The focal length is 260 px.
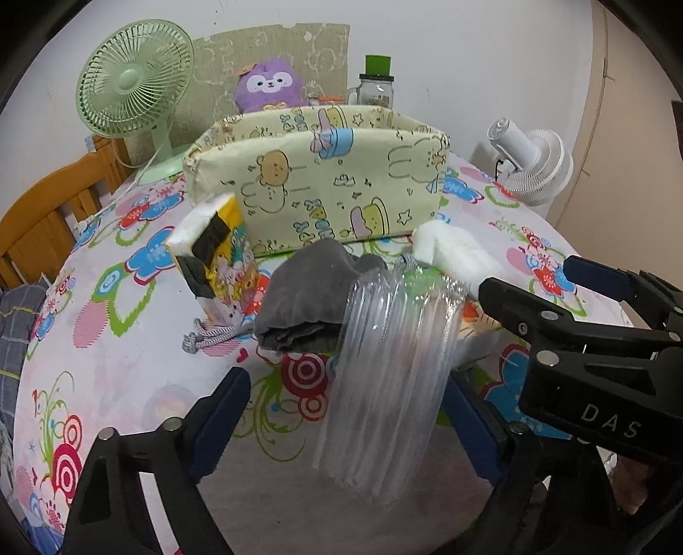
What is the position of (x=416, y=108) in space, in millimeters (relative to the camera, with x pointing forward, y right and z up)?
(559, 198, 520)

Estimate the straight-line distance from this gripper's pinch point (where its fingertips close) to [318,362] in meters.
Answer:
0.026

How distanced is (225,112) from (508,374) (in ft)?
2.246

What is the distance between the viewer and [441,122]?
60.3 centimetres

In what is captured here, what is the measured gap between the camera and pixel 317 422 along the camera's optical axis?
0.128m

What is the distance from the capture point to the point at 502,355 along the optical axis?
0.503ft

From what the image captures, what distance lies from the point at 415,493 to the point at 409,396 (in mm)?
61

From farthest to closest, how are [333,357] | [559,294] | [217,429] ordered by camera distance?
1. [559,294]
2. [333,357]
3. [217,429]

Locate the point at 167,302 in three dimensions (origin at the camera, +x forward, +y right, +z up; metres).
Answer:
(0.176, -0.141, -0.003)

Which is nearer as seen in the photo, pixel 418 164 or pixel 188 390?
pixel 188 390

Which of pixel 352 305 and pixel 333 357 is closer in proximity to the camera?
pixel 352 305

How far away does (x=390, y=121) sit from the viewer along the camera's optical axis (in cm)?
23.4

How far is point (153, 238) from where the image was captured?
235mm

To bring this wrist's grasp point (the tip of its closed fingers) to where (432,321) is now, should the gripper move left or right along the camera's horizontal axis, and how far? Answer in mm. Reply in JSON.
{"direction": "right", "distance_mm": 34}

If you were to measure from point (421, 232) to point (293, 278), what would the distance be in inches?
3.90

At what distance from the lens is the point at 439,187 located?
19.5cm

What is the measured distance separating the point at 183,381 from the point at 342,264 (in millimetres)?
122

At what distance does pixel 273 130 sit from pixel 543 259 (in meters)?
0.333

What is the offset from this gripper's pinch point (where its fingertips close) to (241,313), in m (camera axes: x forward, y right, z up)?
(0.036, -0.068, 0.025)

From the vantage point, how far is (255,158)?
13.7 centimetres

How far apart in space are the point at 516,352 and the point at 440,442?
87 mm

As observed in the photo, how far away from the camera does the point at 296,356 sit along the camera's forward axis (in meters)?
0.154

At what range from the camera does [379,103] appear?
1.384 feet

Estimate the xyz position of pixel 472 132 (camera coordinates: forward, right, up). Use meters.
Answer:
(0.643, 0.409, 0.529)

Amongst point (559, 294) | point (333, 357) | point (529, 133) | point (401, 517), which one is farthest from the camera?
point (529, 133)

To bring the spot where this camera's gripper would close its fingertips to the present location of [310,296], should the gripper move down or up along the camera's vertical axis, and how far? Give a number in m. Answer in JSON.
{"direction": "up", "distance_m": 0.036}

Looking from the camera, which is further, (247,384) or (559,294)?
(559,294)
